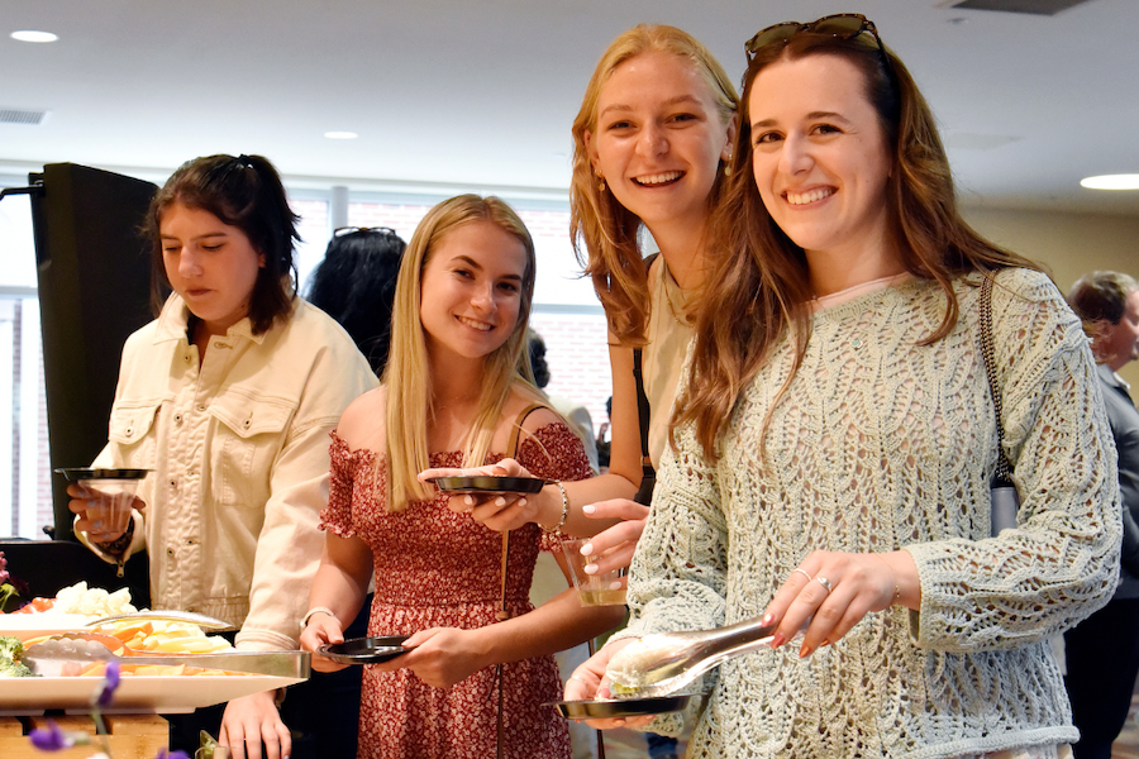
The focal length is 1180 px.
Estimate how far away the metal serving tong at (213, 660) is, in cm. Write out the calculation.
Edges: (23, 652), (311, 660)
Actual size ~ 32.9 cm
Apparent size = sqrt((311 - 23)**2 + (660 - 652)**2) = 288 px
Depth = focal length * actual size / apparent size = 1180 * 32.9 / 288 = 134.8 cm
